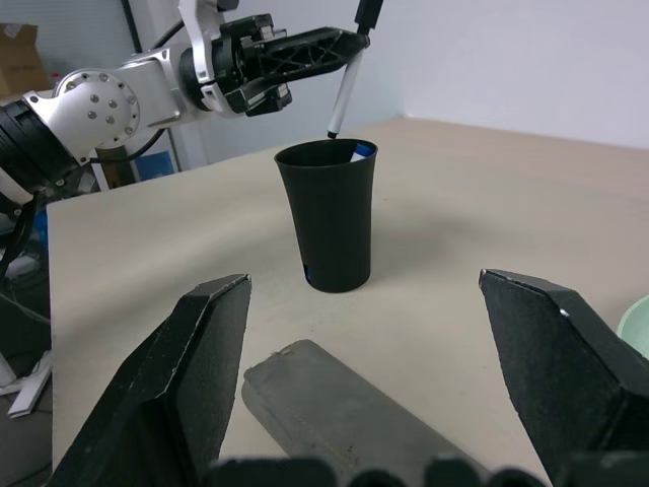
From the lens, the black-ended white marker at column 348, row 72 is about 0.289 meters away.
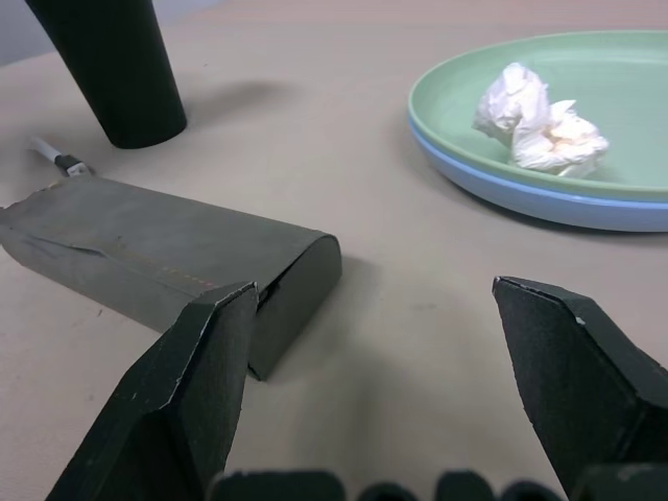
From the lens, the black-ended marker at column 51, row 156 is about 0.289 meters away.
